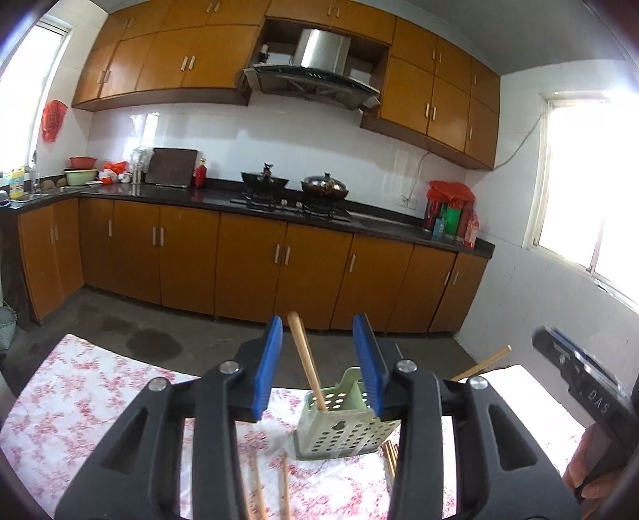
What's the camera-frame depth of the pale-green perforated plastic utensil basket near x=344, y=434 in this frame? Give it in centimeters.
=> The range from the camera to the pale-green perforated plastic utensil basket near x=344, y=434 is 24.1 cm.
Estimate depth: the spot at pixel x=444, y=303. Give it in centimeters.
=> The z-distance from the camera to the spot at pixel x=444, y=303 is 165.9 cm.
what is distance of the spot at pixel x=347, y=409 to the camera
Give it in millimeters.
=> The range from the camera to the spot at pixel x=347, y=409 is 286 mm.
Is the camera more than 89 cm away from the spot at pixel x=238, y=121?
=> Yes.
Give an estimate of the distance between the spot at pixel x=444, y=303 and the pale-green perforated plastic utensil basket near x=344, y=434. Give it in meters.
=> The distance from the spot at pixel x=444, y=303 to the pale-green perforated plastic utensil basket near x=344, y=434 is 1.693 m.
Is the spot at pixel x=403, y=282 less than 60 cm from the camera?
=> No.
